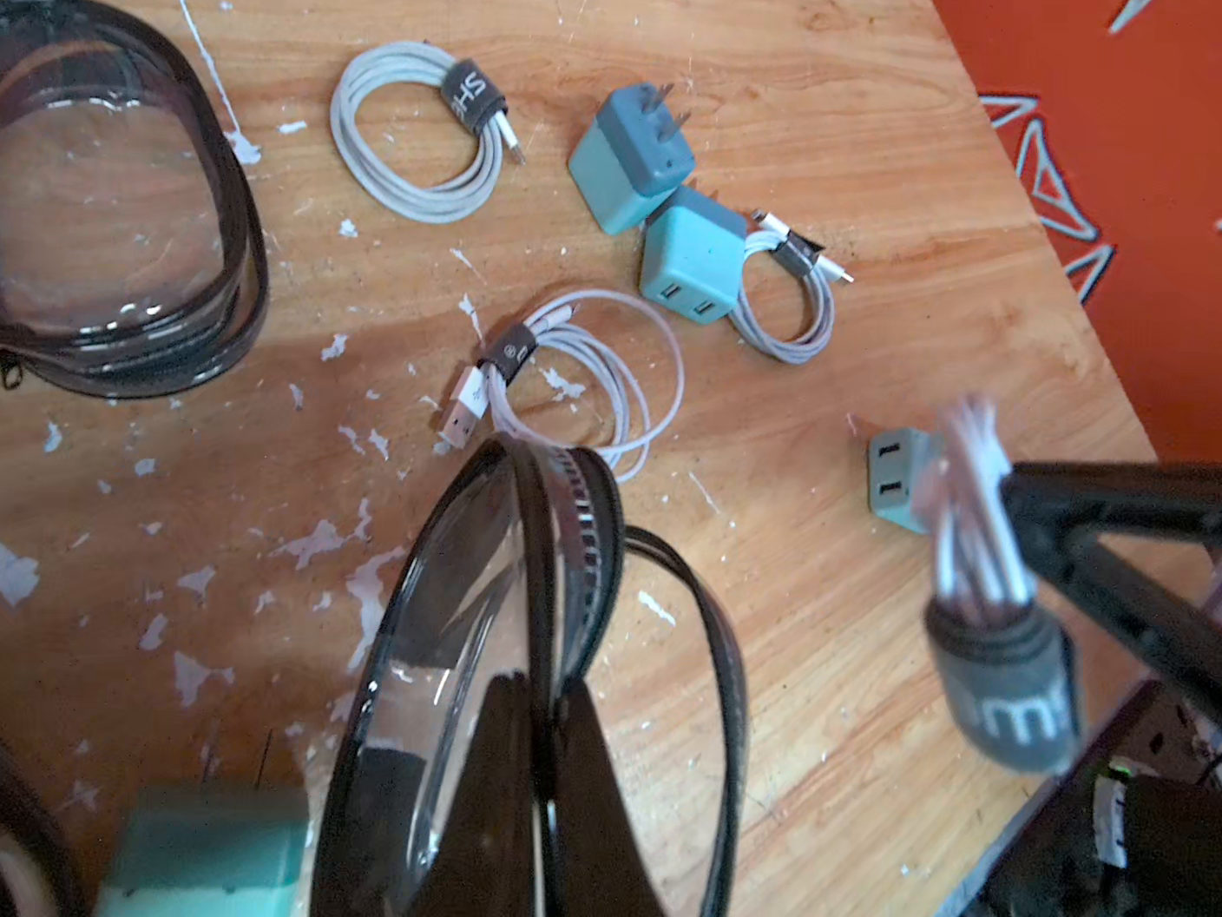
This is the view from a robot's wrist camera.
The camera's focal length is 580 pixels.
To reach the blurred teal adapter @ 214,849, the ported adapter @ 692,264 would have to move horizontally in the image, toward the left.
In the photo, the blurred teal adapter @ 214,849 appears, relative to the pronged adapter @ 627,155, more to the left.
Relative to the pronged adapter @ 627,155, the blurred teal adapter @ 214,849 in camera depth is closer.
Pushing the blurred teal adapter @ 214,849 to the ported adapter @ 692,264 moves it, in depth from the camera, farther
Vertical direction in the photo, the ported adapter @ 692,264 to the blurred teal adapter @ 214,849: down.
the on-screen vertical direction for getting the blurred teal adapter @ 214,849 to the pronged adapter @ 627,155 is up
